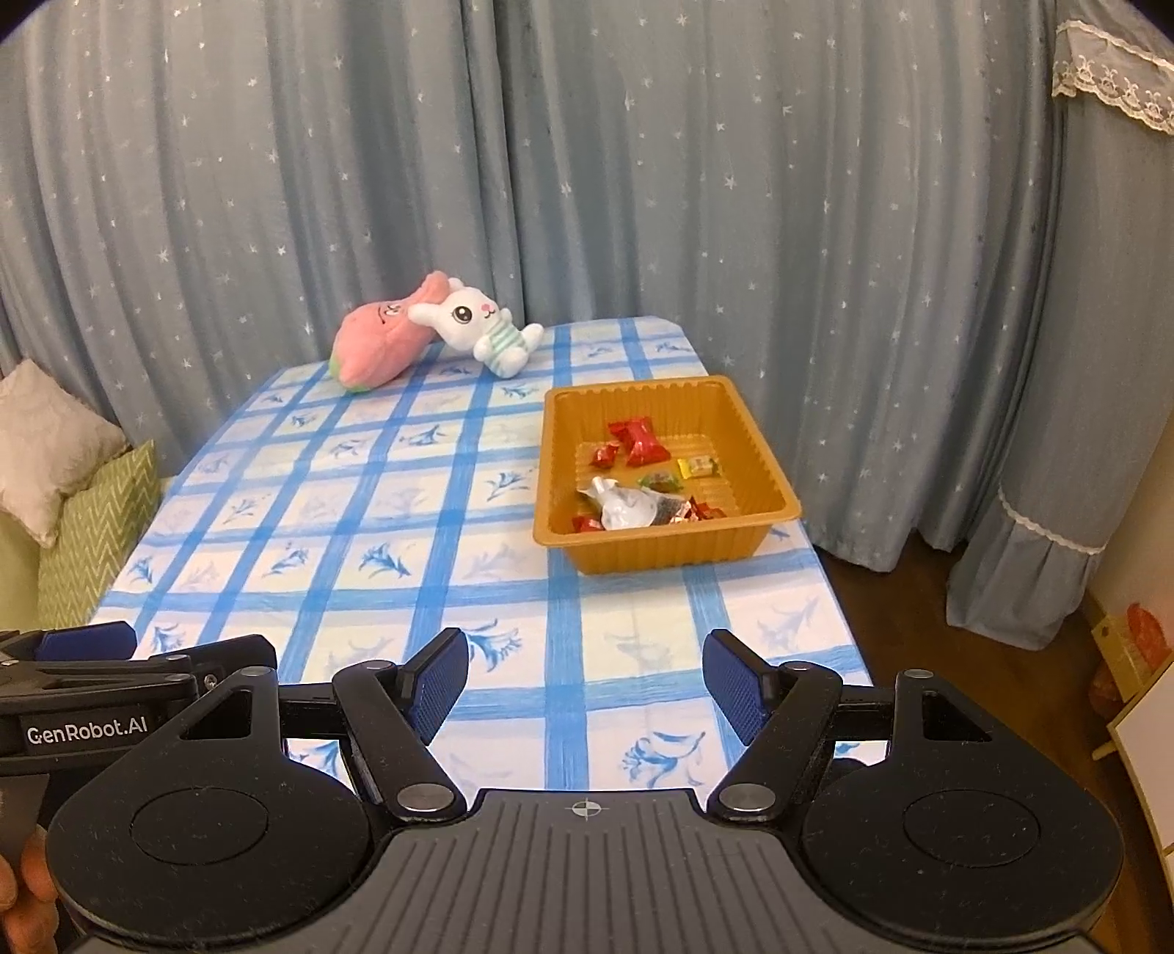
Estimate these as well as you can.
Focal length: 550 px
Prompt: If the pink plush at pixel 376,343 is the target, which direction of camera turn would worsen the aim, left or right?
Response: Right.

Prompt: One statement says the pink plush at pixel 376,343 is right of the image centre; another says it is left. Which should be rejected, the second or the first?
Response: The first.

